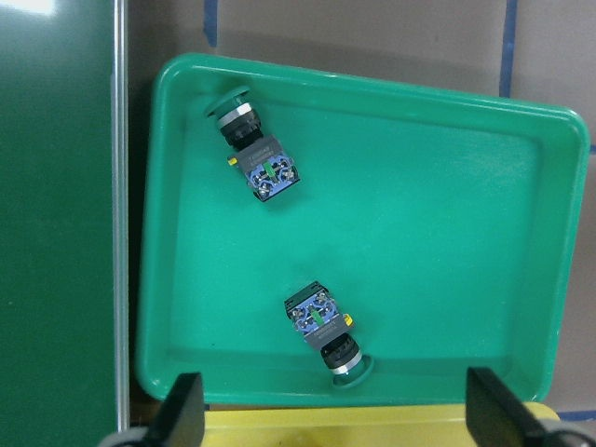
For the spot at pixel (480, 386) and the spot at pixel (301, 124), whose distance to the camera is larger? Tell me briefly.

The spot at pixel (301, 124), it's more distant.

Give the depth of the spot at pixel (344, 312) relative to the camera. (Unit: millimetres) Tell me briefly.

361 mm.

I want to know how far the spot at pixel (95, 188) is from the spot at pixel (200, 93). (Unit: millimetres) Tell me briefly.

Approximately 110 mm.

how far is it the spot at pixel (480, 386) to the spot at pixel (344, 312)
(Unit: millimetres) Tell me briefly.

~229 mm

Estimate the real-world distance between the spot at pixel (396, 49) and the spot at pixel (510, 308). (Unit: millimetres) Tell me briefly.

That's roughly 242 mm.

